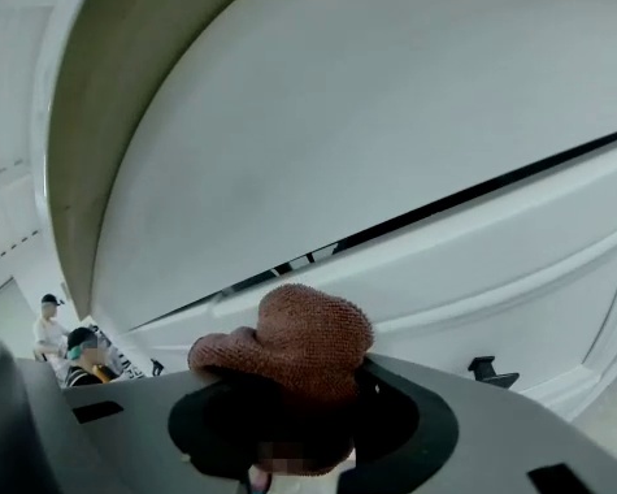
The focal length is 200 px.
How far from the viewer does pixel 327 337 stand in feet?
0.24

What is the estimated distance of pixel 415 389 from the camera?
0.189 ft

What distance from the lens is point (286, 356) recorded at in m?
0.07

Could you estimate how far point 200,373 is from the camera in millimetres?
65

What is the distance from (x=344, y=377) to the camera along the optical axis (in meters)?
0.07

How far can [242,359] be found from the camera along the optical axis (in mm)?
71

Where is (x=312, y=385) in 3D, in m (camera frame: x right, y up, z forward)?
(0.002, -0.058, 0.072)

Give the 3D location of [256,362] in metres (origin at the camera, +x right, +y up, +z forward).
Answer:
(-0.021, -0.047, 0.071)

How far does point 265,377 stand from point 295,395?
1.5 centimetres

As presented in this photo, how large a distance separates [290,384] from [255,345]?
2.2 cm

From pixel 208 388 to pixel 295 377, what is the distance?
0.03 m

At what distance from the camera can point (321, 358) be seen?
0.07m

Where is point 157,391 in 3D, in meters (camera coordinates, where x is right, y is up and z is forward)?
(-0.053, -0.049, 0.048)

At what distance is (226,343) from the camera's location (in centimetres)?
7.5

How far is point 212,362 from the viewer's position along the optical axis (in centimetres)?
7.1

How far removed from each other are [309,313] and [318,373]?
27mm
